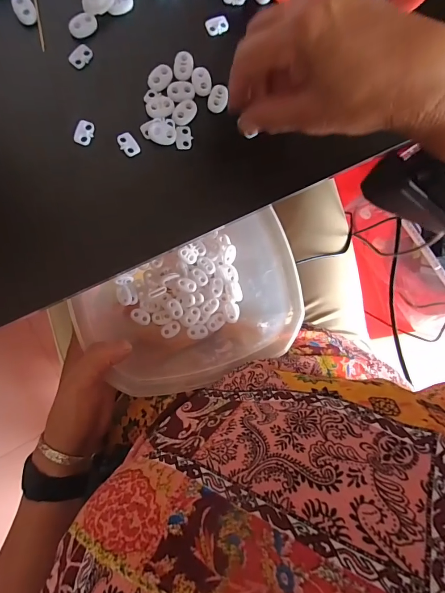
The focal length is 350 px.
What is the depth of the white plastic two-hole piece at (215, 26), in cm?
29.0
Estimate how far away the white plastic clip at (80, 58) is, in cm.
27.5
